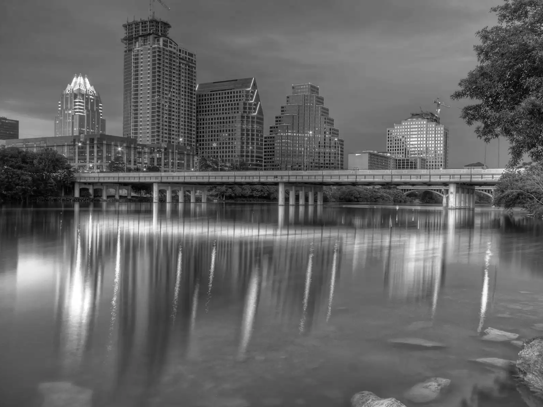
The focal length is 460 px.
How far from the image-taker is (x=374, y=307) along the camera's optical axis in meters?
13.5

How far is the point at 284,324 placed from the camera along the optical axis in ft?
38.1

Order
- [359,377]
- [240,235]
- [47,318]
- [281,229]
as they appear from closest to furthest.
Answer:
[359,377], [47,318], [240,235], [281,229]

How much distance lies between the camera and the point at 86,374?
8.48 metres

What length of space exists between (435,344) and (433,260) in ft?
43.4

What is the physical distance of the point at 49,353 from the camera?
948cm

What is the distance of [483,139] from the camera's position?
17.5m

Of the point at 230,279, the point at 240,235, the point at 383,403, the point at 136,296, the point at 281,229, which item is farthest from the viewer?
the point at 281,229

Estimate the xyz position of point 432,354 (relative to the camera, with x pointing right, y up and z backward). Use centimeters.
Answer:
(342, -323, -968)

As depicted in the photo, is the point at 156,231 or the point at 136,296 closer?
the point at 136,296

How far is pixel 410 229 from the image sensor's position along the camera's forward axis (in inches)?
1631

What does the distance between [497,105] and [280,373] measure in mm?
12488

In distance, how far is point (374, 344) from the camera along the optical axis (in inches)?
405

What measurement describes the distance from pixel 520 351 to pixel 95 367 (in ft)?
28.6

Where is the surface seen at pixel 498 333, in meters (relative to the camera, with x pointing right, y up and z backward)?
(5.63, -3.22, -11.22)

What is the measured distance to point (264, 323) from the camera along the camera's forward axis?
11642 millimetres

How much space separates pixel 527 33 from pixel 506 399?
36.0 feet

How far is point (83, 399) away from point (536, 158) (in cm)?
1475

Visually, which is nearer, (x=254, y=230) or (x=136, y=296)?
(x=136, y=296)

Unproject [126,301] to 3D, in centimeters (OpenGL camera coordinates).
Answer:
(-421, -285, -1344)

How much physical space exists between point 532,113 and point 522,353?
7186 mm

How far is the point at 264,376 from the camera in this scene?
27.8 ft

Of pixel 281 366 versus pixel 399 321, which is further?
pixel 399 321
